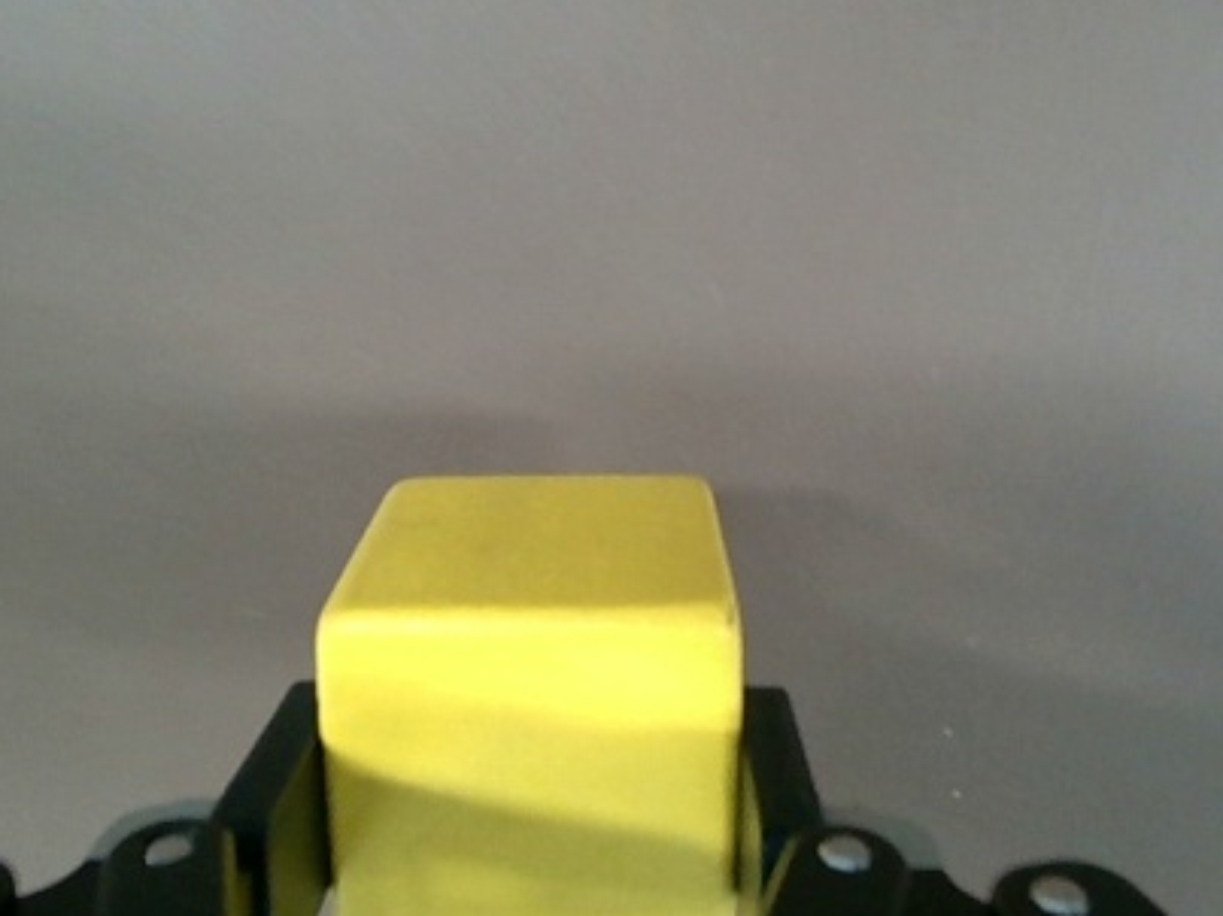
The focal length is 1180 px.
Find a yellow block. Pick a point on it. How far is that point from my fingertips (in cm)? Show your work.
Where the fingertips would meet: at (546, 753), depth ≈ 16.4 cm
Yellow block: at (532, 641), depth ≈ 13.6 cm
Forward = object depth − fingertip depth = 13.6 − 16.4 = -2.8 cm
Right of the fingertips ≈ 0.0 cm
Down from the fingertips ≈ -2.3 cm
Straight-line distance = √(forward² + right² + down²) = √((-2.8)² + 0.0² + (-2.3)²) = 3.6 cm
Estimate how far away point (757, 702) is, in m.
0.148
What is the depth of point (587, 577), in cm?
14.8
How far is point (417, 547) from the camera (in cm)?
15.9
